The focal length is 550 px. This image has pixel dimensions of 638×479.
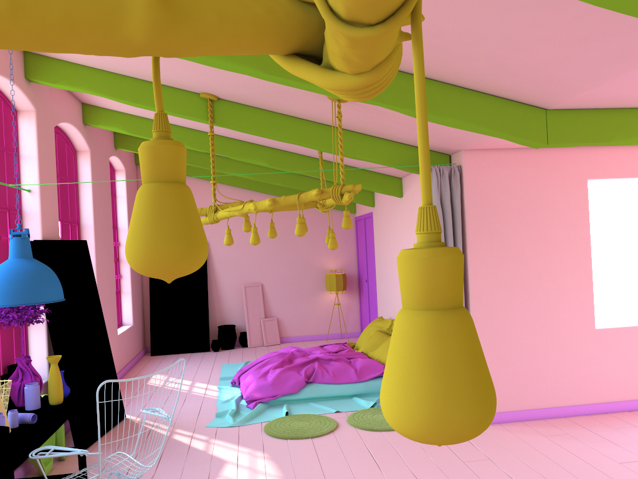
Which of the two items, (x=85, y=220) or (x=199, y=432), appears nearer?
(x=199, y=432)

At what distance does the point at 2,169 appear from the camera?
5.51 meters

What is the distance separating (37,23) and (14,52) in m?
5.77

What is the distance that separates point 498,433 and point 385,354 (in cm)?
226

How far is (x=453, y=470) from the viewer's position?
4748 mm

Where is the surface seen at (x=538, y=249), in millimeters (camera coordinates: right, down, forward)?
(2378, 35, 5983)

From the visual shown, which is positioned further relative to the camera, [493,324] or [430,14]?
[493,324]

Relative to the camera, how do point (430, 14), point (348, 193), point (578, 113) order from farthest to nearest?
point (348, 193)
point (578, 113)
point (430, 14)

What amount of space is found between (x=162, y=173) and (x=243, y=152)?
7389 mm

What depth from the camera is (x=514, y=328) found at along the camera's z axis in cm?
594

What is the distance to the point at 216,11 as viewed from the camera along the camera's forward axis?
650 mm

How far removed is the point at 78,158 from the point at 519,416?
671 centimetres

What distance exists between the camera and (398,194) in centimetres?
819

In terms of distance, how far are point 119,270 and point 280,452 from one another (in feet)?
19.9

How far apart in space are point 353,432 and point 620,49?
4.33 metres

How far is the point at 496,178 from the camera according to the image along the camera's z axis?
5928 mm

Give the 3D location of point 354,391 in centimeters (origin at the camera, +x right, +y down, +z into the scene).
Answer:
(46, 188, 714)

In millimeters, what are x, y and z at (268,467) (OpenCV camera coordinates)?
(-456, 2011, 5019)

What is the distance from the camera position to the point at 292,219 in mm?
11685

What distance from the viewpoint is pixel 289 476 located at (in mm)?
4784

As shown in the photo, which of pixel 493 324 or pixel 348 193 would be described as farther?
pixel 493 324

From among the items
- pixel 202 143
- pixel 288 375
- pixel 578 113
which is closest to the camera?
pixel 578 113

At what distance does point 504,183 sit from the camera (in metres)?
5.94
